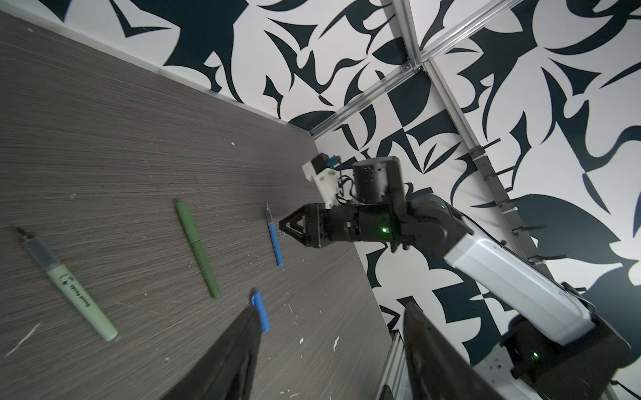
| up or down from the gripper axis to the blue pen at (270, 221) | down |
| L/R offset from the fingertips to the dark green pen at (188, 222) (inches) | 7.7 left |
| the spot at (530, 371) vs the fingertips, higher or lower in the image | lower |
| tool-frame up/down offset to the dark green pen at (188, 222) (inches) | 3.6 down |
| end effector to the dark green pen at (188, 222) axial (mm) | 206 |
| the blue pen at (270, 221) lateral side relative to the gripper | left |
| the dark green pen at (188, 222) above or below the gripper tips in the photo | above |
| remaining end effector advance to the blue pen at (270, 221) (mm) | 330 |
